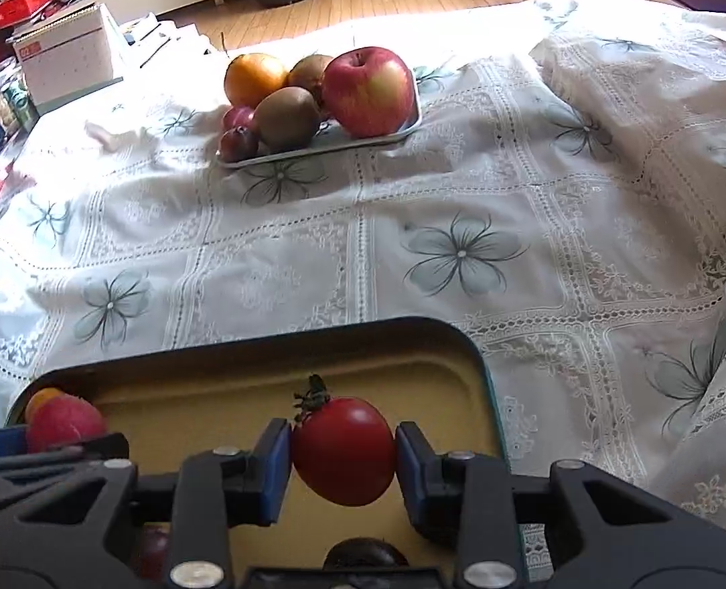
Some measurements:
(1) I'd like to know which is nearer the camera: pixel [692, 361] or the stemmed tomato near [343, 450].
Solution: The stemmed tomato near [343, 450]
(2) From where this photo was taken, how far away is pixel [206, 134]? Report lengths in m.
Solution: 0.465 m
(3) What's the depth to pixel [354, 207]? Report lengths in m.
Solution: 0.373 m
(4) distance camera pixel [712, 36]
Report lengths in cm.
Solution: 42.6 cm
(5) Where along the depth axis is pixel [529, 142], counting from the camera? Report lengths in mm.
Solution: 386 mm
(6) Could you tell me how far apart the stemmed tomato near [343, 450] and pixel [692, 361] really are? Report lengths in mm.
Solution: 230 mm
